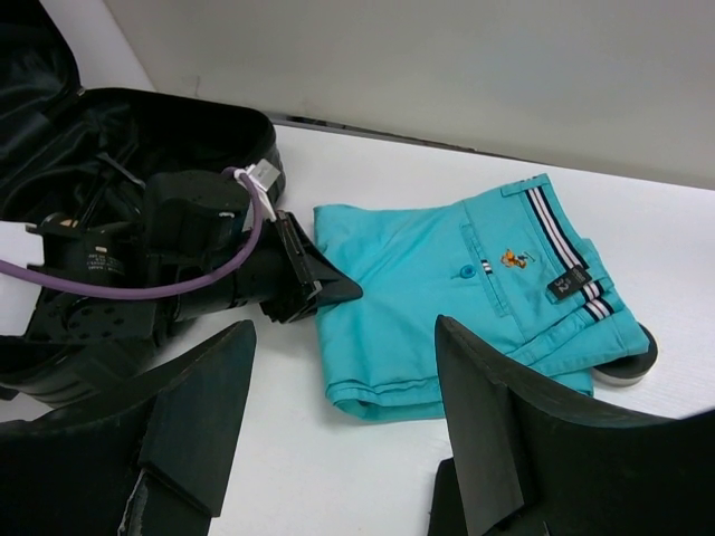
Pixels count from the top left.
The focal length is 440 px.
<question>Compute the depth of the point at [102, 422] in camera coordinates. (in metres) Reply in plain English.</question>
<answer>0.066 meters, roughly.</answer>
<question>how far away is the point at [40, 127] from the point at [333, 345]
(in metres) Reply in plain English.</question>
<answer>Estimated: 0.572 meters.</answer>
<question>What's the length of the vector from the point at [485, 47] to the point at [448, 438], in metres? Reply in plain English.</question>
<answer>About 0.462 meters, straight-line.</answer>
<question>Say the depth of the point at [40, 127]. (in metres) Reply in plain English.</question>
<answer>Somewhere near 0.638 meters.</answer>
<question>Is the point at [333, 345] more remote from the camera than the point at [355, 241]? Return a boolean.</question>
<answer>False</answer>
